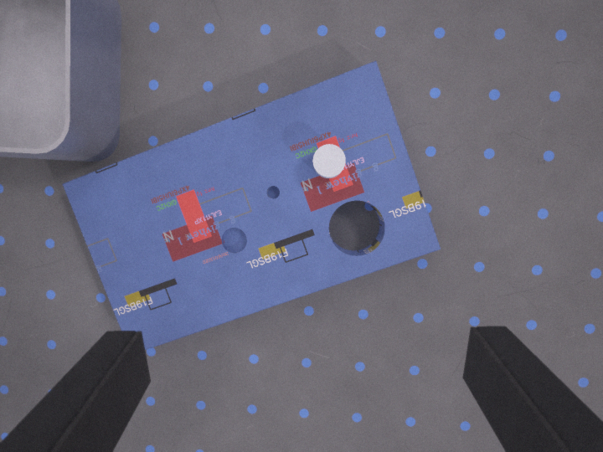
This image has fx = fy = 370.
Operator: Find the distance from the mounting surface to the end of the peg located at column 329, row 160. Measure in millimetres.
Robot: 12 millimetres
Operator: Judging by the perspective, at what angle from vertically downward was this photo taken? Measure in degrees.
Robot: 6 deg
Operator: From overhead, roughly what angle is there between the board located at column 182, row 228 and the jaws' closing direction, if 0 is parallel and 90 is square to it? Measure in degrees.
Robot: 19 deg
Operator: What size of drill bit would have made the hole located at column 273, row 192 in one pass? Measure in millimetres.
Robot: 6 millimetres
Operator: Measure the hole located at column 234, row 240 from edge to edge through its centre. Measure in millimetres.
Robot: 12 millimetres
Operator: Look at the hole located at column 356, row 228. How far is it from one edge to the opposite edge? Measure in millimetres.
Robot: 26 millimetres
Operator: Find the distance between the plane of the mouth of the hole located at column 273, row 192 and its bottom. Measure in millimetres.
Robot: 4 millimetres
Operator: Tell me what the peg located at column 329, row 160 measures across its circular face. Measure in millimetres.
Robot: 14 millimetres
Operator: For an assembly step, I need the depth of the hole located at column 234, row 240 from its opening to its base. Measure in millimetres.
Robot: 3 millimetres
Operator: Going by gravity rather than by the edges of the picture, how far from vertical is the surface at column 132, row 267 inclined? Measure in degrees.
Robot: 90 deg
